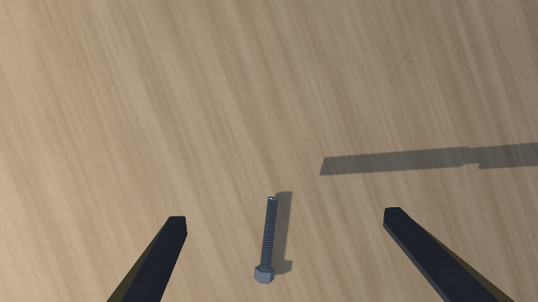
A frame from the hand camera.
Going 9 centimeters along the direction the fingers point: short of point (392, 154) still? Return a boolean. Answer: False
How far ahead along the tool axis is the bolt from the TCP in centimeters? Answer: 3.3 centimeters.
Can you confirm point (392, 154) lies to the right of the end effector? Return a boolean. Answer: True
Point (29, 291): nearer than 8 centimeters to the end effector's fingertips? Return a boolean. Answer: False
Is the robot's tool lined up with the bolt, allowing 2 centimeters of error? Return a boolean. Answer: False
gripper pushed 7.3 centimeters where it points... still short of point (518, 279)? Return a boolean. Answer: False
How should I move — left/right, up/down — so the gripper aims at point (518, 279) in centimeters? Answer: 13.7 centimeters right, then 6.2 centimeters down.
